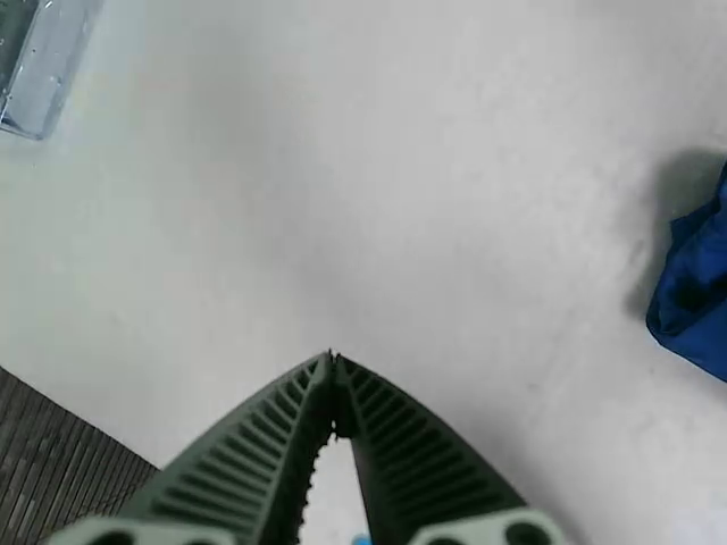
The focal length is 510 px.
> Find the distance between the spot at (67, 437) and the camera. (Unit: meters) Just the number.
1.211
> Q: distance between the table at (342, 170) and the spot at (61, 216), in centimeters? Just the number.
19.4
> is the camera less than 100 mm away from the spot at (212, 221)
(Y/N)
N.
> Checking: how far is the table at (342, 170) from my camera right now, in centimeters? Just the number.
29.8
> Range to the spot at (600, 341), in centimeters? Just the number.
26.7
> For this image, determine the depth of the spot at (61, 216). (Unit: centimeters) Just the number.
34.1
